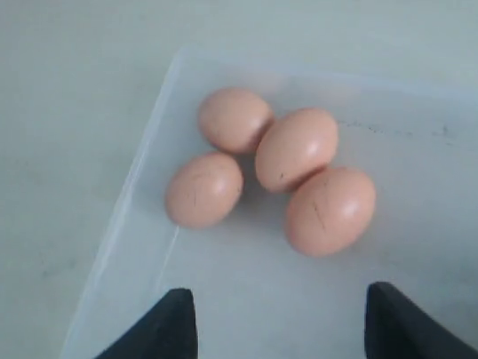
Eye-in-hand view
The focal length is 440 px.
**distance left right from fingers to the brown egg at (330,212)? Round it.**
3 centimetres right

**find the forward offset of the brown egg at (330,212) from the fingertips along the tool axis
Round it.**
11 centimetres

